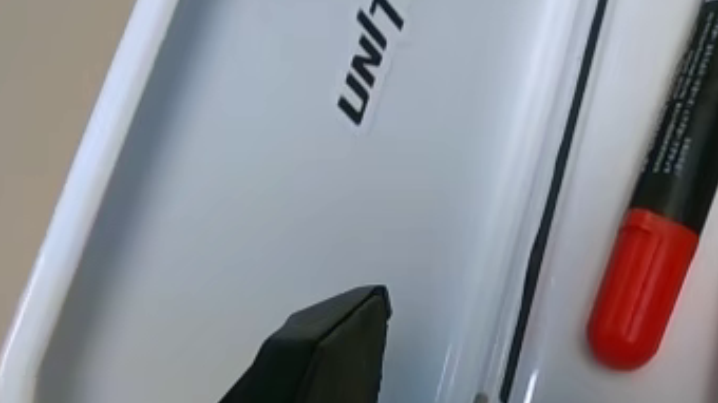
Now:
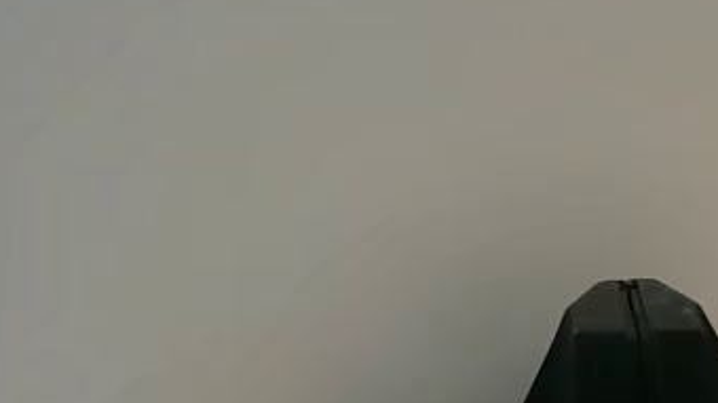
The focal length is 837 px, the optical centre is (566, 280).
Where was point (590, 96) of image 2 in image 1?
out of view
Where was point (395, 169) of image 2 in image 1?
out of view
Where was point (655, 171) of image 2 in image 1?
hidden
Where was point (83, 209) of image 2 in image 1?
out of view
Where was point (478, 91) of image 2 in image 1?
out of view
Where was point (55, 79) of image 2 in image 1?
out of view
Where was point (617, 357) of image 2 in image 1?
on the gripper
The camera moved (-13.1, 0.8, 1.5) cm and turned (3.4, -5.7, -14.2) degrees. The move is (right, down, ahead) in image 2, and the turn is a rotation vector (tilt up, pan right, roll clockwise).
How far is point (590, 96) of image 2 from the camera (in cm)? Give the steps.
Match in image 1: out of view, so can't triangulate
Estimated depth ≈ 21.4 cm
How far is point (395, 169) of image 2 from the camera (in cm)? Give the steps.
Match in image 1: out of view, so can't triangulate
Estimated depth ≈ 21.6 cm
